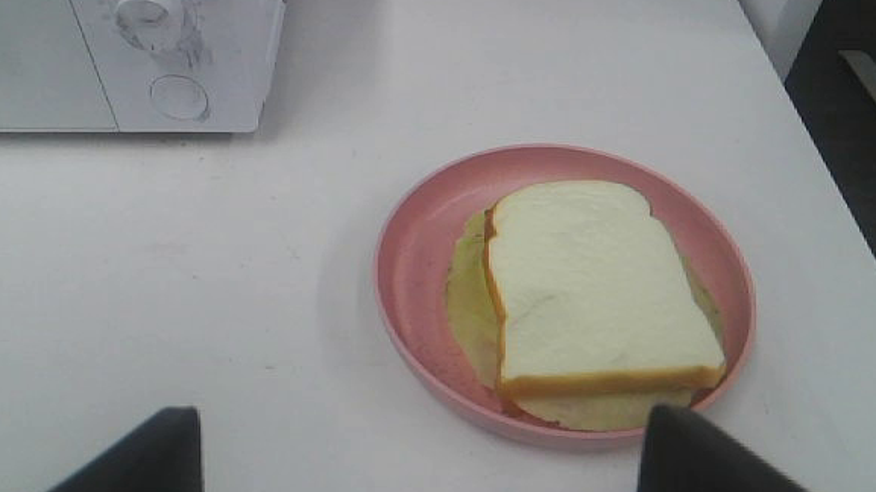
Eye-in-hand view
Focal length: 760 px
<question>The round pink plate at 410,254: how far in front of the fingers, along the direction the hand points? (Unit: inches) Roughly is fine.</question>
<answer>13</answer>
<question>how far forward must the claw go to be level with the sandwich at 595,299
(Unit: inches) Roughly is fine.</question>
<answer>10</answer>
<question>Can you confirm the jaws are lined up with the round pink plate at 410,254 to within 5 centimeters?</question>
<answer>nope</answer>
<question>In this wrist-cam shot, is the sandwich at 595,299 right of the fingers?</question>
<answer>yep</answer>
